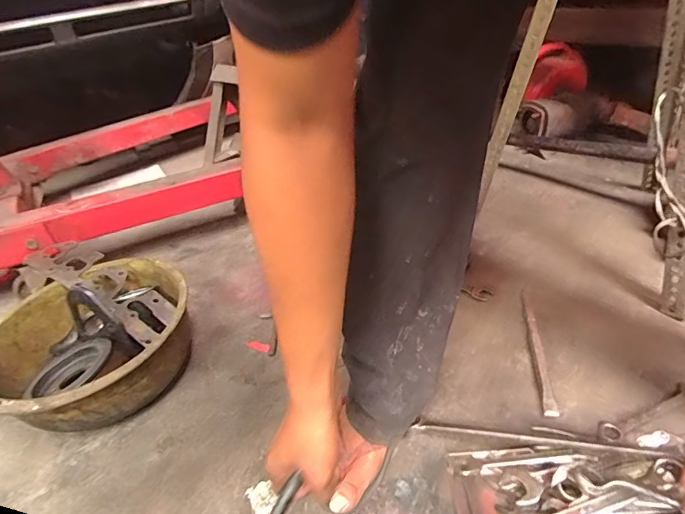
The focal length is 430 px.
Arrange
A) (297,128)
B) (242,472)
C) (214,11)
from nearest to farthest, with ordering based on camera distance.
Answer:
(297,128), (242,472), (214,11)

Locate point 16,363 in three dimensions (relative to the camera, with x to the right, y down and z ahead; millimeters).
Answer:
(-520, 170, 715)

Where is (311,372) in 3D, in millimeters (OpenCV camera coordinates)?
(-26, 100, 376)

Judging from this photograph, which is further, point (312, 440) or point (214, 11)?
point (214, 11)

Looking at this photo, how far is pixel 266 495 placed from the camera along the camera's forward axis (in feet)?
1.83

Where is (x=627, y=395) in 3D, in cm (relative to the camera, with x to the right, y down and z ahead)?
(40.2, 19.5, 59.0)

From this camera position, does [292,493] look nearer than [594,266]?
Yes

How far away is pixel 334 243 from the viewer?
0.33m

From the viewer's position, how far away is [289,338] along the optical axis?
0.35 metres

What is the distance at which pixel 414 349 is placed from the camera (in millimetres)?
538

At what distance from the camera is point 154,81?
5.623 feet

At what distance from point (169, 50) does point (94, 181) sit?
1.666 feet

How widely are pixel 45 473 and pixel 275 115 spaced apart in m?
0.65

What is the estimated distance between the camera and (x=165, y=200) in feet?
3.13

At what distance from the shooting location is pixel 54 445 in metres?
0.66

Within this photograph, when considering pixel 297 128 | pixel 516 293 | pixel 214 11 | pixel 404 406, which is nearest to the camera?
pixel 297 128

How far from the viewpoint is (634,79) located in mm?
1270

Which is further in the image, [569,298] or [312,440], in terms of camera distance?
[569,298]

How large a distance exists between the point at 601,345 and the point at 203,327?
2.276 feet

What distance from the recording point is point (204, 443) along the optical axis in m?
0.63

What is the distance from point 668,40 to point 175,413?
43.54 inches

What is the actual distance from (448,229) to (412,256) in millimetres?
50

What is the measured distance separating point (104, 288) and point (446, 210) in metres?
0.62
